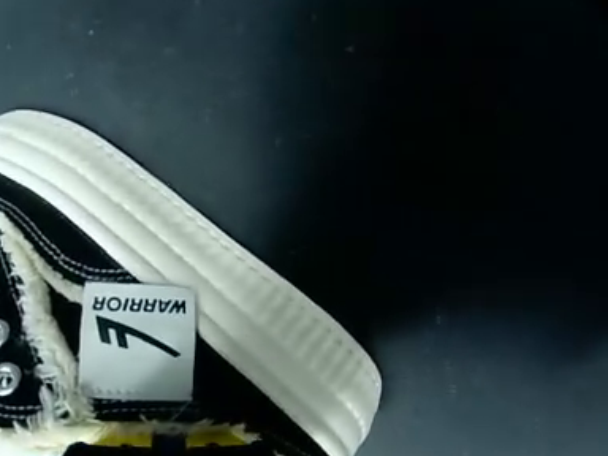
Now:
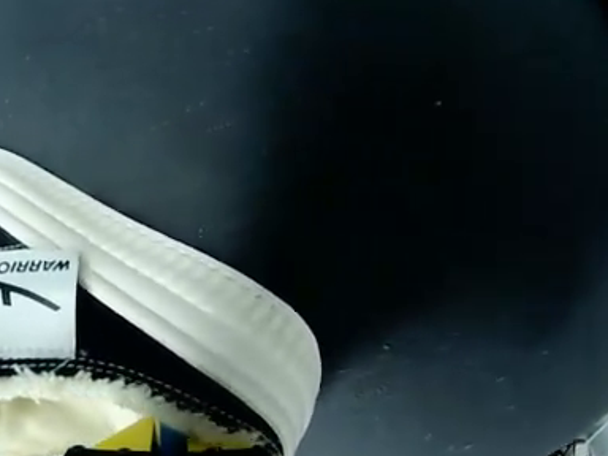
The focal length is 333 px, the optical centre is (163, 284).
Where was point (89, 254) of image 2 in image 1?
[197, 288]
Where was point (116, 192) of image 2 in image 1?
[227, 212]
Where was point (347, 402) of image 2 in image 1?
[405, 423]
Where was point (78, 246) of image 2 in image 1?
[185, 277]
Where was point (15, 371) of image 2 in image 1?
[137, 417]
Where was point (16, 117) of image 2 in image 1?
[101, 105]
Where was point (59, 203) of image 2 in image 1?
[164, 219]
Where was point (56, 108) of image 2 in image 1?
[157, 108]
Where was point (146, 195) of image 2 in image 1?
[263, 225]
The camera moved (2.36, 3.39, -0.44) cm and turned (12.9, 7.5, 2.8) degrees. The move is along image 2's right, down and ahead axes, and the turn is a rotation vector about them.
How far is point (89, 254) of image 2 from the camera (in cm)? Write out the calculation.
In image 1: (197, 288)
Lens distortion: small
With the camera's turn undone = (197, 288) rotated by (-12.9, -7.5, -2.8) degrees = (155, 364)
Parallax in y = 364 - 254 = 110 px
Pixels from centre = 364 - 284 = 80 px
Depth = (focal length * move down - pixels from centre * move ahead) / parallax = (333 * 3.39 - 80 * (-0.44)) / 110 = (1128.87 - (-35.2)) / 110 = 1164.07 / 110 = 10.6 cm
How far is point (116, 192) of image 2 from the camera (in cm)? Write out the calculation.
In image 1: (227, 212)
Lens distortion: small
With the camera's turn undone = (227, 212) rotated by (-12.9, -7.5, -2.8) degrees = (180, 287)
Parallax in y = 287 - 192 = 95 px
Pixels from centre = 287 - 284 = 3 px
Depth = (focal length * move down - pixels from centre * move ahead) / parallax = (333 * 3.39 - 3 * (-0.44)) / 95 = (1128.87 - (-1.32)) / 95 = 1130.19 / 95 = 11.9 cm
